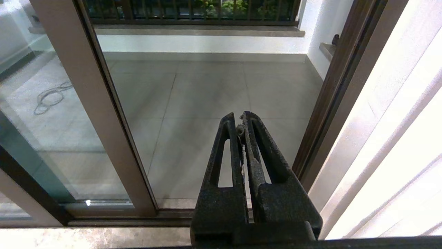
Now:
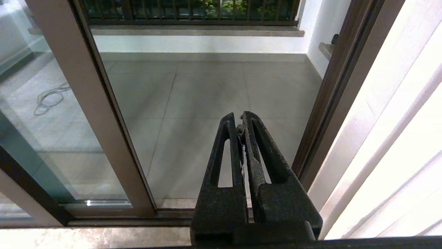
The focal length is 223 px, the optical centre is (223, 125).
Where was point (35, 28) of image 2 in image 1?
[35, 27]
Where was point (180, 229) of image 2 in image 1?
[180, 229]
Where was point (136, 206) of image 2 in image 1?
[137, 206]
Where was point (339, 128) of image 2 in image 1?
[340, 130]
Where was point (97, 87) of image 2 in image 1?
[98, 87]
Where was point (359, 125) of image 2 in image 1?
[360, 127]
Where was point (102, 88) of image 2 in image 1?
[103, 88]
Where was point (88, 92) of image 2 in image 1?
[88, 92]
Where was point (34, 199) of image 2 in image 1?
[34, 198]
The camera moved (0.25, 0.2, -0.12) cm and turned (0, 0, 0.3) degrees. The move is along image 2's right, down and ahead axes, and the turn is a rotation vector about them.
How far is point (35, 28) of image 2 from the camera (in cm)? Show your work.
In image 1: (35, 27)
Lens distortion: small
Without the rotation = (35, 27) rotated by (0, 0, -0.3) degrees = (34, 28)
Disparity in x = 34 - 35 = -1 px, too small to triangulate
Estimated depth ≈ 44.3 cm
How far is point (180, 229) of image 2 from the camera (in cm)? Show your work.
In image 1: (180, 229)
Lens distortion: small
Without the rotation = (180, 229) rotated by (0, 0, -0.3) degrees = (181, 229)
Disparity in x = 181 - 180 = 1 px, too small to triangulate
Estimated depth ≈ 97.9 cm
